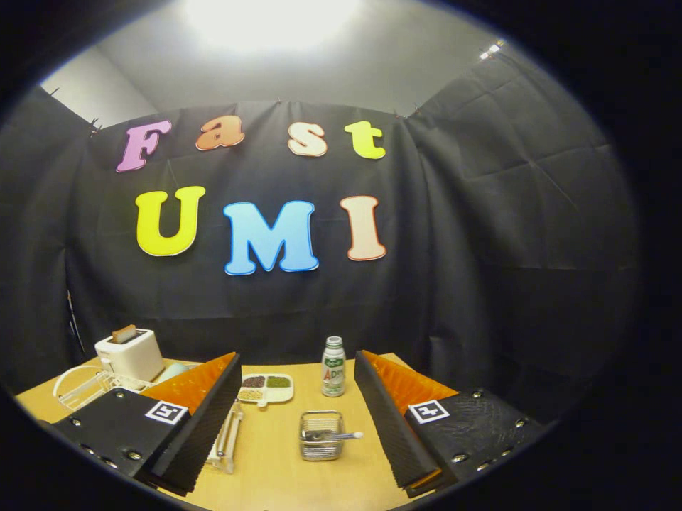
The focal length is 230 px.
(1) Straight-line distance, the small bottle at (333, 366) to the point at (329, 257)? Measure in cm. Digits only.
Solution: 51.2
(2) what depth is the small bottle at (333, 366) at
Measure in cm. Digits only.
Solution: 45.1
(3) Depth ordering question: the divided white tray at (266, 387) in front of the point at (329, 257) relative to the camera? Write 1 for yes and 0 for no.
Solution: 1
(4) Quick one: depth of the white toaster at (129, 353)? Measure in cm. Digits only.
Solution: 34.7
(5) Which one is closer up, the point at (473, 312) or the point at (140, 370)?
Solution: point at (140, 370)
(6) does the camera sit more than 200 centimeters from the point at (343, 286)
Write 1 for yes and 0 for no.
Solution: 0
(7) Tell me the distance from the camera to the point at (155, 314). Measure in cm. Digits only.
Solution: 64.5
